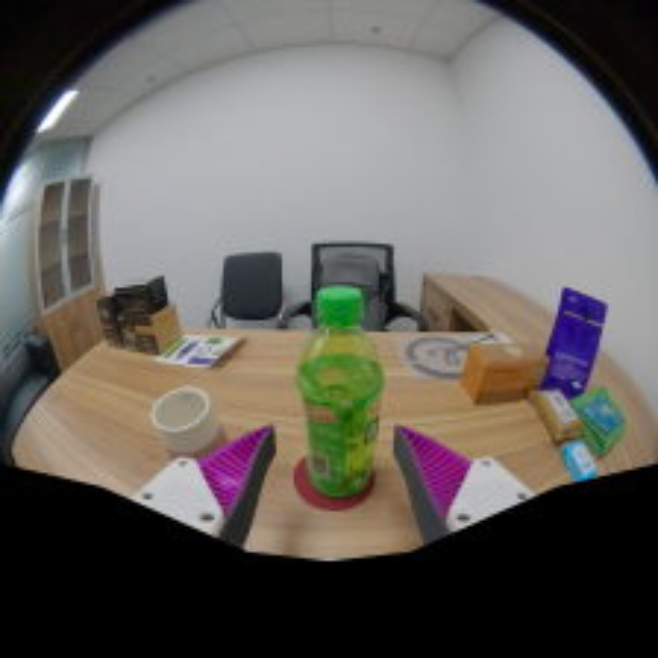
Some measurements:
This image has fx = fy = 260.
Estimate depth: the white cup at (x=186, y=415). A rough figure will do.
roughly 27 cm
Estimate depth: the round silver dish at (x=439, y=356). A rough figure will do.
roughly 49 cm
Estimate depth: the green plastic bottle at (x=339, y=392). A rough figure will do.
roughly 15 cm
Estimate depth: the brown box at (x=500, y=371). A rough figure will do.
roughly 32 cm
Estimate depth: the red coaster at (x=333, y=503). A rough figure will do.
roughly 22 cm
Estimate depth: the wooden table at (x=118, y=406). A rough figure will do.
roughly 31 cm
